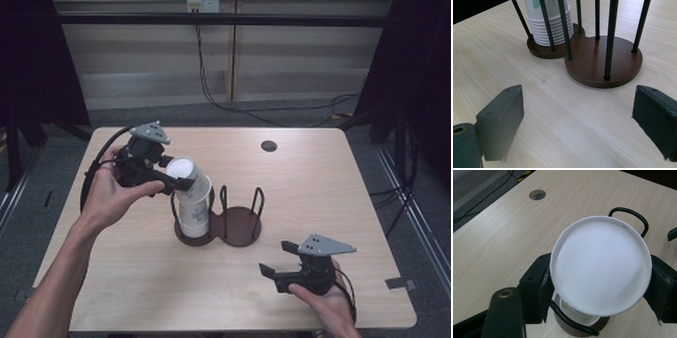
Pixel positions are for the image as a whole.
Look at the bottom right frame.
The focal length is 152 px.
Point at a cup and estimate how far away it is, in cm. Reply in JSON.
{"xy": [601, 264], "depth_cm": 7.9}
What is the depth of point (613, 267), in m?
0.079
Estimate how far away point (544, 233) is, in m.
0.378
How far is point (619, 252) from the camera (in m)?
0.081
